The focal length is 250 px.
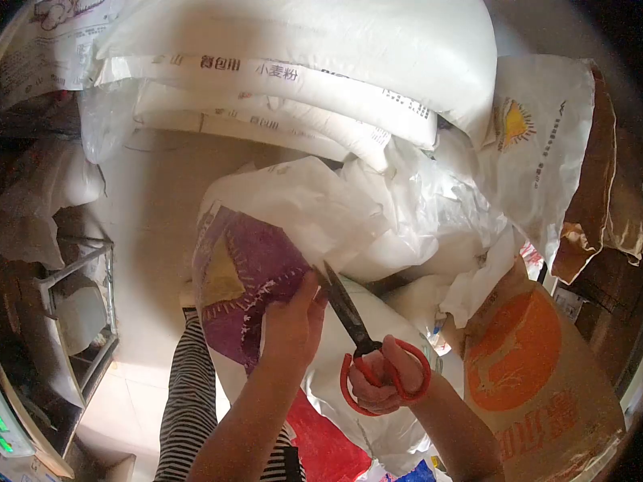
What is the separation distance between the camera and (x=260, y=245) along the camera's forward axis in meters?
0.347

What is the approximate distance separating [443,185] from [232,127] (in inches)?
21.33

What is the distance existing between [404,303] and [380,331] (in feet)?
1.157

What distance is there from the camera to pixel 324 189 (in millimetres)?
319

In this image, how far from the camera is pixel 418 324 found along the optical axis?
2.293ft

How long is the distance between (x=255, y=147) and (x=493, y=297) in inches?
32.20

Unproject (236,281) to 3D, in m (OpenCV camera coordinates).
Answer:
(-0.130, 0.061, 0.359)

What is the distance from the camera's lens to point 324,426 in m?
0.577

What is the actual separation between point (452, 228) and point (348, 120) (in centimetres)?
37.3

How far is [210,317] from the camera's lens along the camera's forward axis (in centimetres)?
35.4

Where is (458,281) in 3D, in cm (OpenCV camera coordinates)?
(36.4, 9.9, 57.6)

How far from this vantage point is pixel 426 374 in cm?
24.2

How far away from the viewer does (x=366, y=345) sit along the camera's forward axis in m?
0.255

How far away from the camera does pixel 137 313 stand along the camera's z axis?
79.1 centimetres

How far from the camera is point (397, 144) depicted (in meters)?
0.546

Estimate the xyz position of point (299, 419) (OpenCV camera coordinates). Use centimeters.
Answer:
(-5.9, 56.7, 63.9)

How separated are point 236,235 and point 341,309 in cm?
19.8
